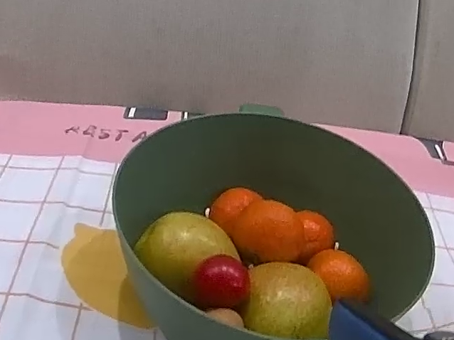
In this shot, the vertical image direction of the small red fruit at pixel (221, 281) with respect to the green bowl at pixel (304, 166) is down.
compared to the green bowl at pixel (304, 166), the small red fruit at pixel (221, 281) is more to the left in this shot.
